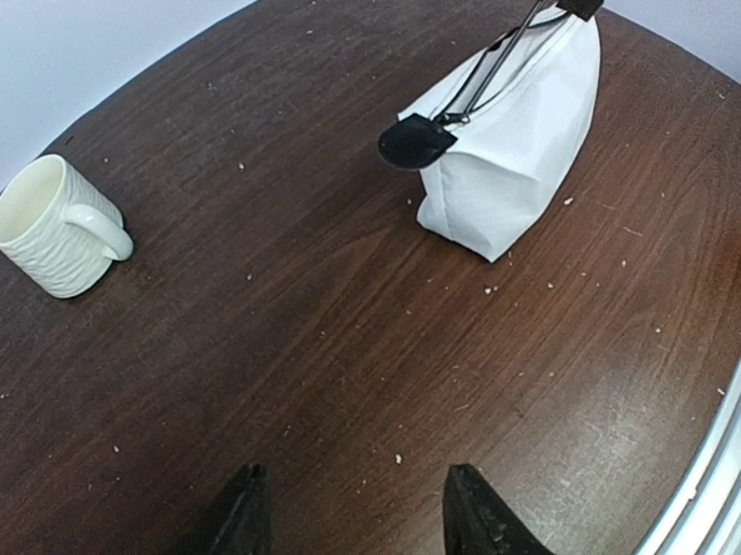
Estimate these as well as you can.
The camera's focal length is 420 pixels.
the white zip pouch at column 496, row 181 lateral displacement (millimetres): right 78
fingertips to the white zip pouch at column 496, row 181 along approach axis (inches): 6.4
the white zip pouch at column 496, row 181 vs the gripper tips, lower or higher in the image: higher
